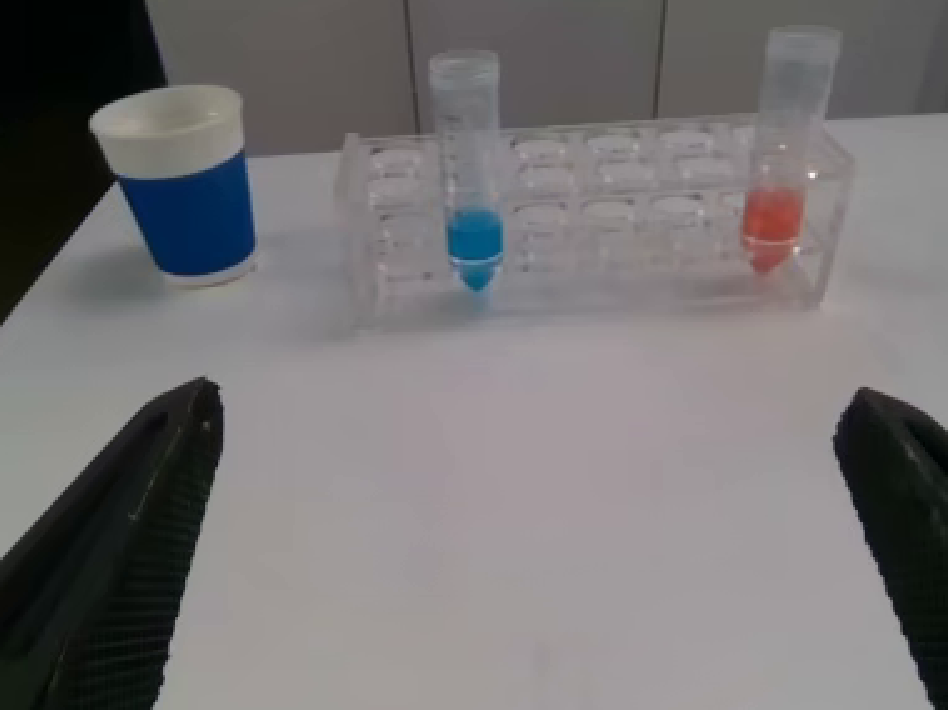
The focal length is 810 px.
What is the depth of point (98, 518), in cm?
9.0
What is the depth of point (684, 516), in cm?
30.7
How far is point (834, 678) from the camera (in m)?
0.252
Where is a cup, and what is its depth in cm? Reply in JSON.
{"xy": [193, 151], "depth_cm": 40.6}
